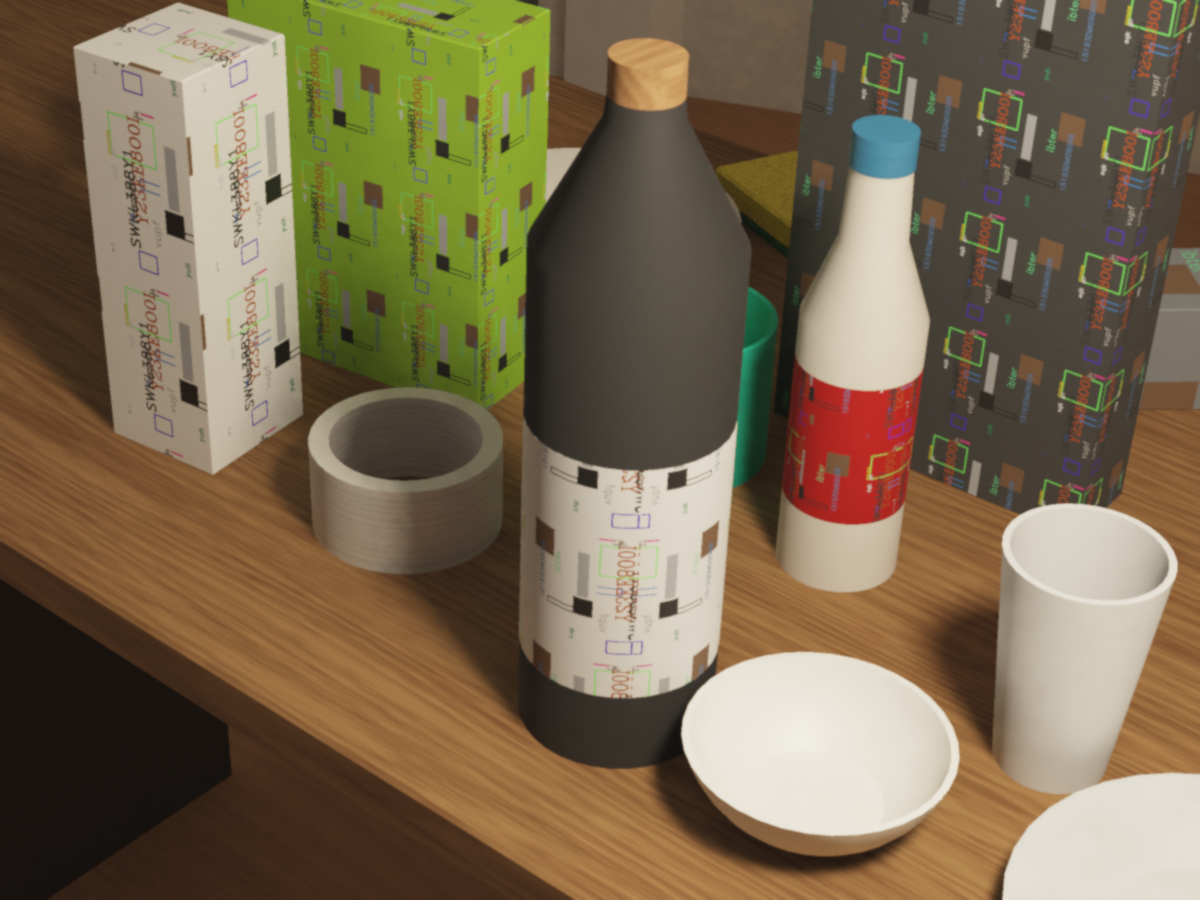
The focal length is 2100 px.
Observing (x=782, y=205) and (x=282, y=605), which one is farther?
(x=782, y=205)

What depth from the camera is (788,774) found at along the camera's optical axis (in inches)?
35.67

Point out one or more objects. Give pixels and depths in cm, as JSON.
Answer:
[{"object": "box", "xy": [414, 182], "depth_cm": 109.1}, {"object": "bottle", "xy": [628, 425], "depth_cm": 81.5}]

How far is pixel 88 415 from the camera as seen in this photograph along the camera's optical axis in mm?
1134

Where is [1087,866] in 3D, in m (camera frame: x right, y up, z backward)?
(0.198, -0.169, -0.856)

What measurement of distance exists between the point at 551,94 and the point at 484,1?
0.435 m

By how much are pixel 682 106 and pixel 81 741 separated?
1468 mm

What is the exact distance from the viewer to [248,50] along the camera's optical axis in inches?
39.54

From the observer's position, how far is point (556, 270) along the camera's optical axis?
79.5 centimetres

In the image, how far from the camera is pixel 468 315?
1.114 m

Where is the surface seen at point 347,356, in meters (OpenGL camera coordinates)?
(-0.141, 0.052, -1.177)

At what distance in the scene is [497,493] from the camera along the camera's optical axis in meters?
1.040

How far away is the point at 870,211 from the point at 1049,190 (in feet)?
0.372

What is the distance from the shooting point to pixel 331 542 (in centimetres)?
103.2

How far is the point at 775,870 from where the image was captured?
863mm

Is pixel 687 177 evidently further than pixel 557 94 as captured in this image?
No

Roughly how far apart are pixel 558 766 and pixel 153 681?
1301mm
